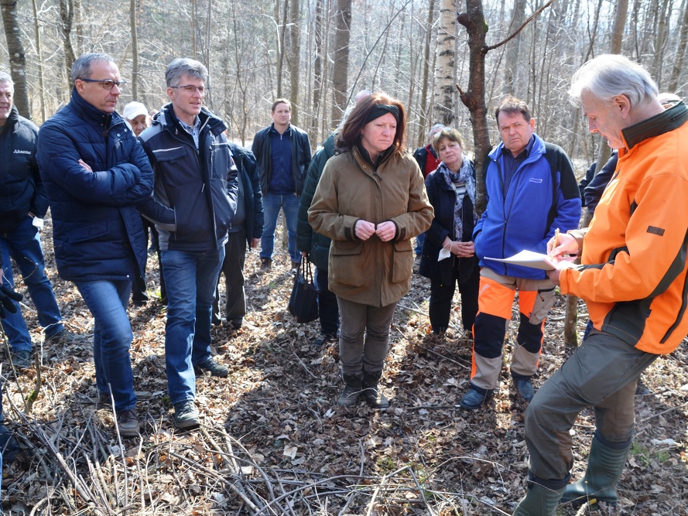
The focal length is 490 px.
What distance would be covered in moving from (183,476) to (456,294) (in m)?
4.58

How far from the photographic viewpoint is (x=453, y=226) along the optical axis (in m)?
4.74

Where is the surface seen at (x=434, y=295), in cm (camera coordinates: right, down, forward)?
(95, 39, 508)

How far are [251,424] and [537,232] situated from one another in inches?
105

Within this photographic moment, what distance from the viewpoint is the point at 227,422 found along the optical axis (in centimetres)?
377

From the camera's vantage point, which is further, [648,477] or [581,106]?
[648,477]

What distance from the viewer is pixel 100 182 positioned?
3132mm

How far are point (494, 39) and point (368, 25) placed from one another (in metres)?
5.55

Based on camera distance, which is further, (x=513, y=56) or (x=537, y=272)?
(x=513, y=56)

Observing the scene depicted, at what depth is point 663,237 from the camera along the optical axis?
204 centimetres

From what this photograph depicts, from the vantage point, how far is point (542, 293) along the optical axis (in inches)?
151

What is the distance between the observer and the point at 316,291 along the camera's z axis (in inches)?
190

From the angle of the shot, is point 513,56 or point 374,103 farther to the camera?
point 513,56

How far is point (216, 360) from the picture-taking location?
4.72 m

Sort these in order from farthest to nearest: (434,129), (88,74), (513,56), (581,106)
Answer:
(513,56) → (434,129) → (88,74) → (581,106)

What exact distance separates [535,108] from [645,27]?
3.83 m

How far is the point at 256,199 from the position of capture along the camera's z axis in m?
5.32

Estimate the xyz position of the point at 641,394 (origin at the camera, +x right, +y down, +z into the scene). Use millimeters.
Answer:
(2574, 1186, 4156)

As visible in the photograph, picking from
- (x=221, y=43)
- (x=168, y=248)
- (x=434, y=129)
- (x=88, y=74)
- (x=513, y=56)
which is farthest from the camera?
(x=221, y=43)

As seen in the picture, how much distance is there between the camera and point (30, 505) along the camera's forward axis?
2781 mm

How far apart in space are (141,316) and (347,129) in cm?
358

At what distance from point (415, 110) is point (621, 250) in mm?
10541

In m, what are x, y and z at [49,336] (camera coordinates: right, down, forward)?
(-3.00, 0.80, 5.02)
